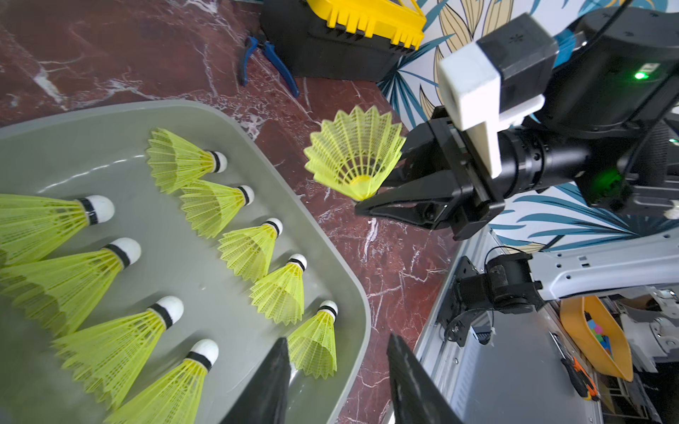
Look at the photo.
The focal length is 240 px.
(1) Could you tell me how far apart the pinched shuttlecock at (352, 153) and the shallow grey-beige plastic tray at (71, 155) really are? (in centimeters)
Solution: 26.7 cm
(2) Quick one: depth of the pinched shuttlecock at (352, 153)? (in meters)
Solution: 0.181 m
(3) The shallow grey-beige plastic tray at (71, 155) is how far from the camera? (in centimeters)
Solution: 22.5 cm
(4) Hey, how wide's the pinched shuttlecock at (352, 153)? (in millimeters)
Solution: 60 mm
